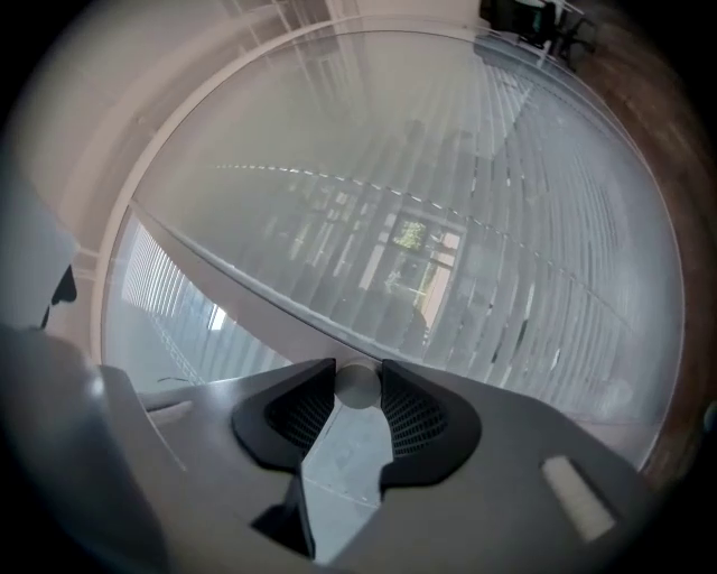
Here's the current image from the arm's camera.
The surface at (210,362) or the small round grey knob at (359,383): which one is nearer the camera?
The small round grey knob at (359,383), I think.
For this image, determine the depth of the surface at (227,392). [centimetres]
Roughly 4.9 centimeters from the viewpoint.
Please give distance of the surface at (227,392) from the small round grey knob at (359,383). [centimetres]
Around 7.6 centimeters, point to point.
Can you tell if the surface at (212,355) is closer to the camera than the surface at (373,375)? True or false?
False.
So how far away from us is the surface at (350,377) in this picture in centimetres?
10.1 centimeters from the camera.
depth from camera for the surface at (317,403)
[centimetres]
8.1 centimeters or so.
i need the depth for the surface at (353,390)
[centimetres]
About 10.0 centimeters.
Checking: how far is the surface at (212,355) from the surface at (210,362) in centimetres?
Best guess: 1.0 centimeters.
